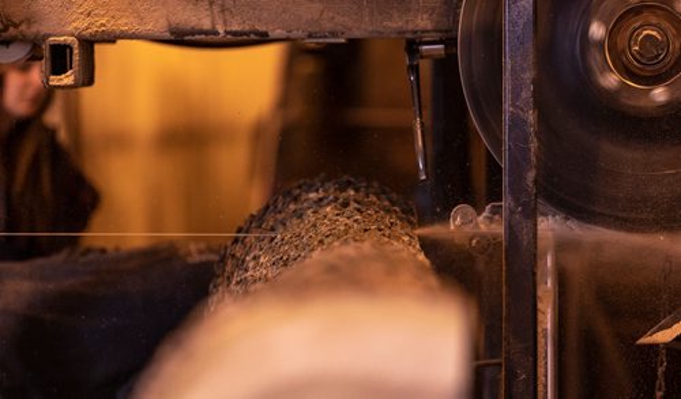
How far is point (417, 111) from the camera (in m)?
2.636
